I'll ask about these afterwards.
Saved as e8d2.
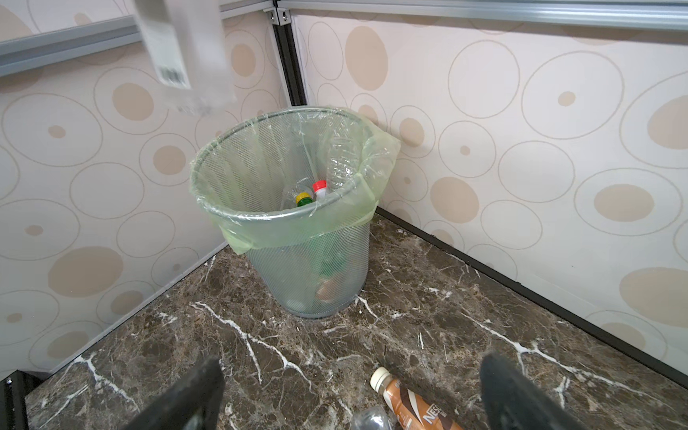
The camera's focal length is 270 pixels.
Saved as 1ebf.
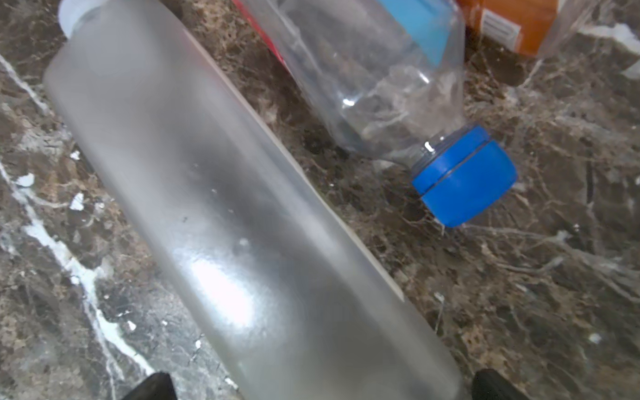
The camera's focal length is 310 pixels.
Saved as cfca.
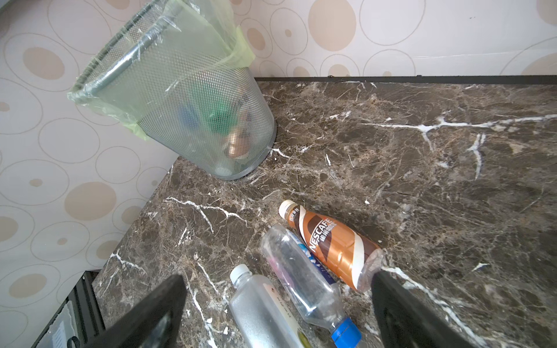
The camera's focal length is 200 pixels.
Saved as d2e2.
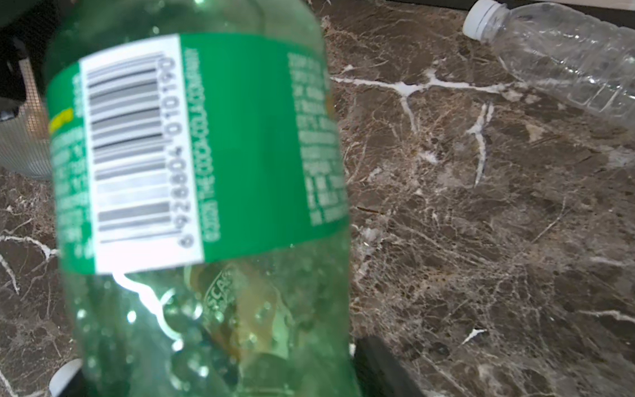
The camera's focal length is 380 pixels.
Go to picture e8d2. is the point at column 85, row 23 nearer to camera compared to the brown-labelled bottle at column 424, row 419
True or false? false
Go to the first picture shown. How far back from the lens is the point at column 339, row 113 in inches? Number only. 17.6
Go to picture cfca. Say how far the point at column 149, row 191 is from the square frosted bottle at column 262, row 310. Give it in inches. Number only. 22.5
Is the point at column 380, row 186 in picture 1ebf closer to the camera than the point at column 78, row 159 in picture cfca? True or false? true
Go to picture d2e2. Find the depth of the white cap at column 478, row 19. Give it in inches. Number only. 13.7
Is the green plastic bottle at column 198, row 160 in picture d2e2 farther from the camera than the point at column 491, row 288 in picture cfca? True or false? false
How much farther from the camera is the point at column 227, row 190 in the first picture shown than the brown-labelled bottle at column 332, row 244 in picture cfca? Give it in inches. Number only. 7.2
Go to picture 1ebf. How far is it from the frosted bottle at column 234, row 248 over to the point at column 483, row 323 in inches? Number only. 4.3
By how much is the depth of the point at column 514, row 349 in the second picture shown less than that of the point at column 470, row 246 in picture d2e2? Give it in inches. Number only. 7.7
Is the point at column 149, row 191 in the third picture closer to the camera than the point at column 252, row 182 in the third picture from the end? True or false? false
